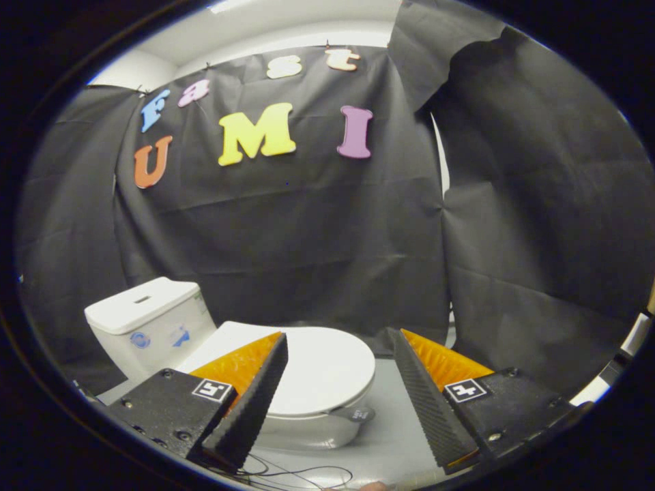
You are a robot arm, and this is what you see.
Can you tell me whether the spot at <361, 333> or the spot at <512, 333> is closer to the camera? the spot at <512, 333>
Please report the distance between the lens and the spot at <390, 309>. 104.7 centimeters
Give me the depth of the spot at <299, 286>. 109.2 centimeters
In this picture, how far from the camera is the spot at <416, 308>? 95.8 centimeters
Estimate the real-world distance between the spot at <390, 309> and the spot at <377, 252>. 34.9 centimeters
Distance of the spot at <361, 333> relative to the spot at <299, 286>? 45.5 centimeters
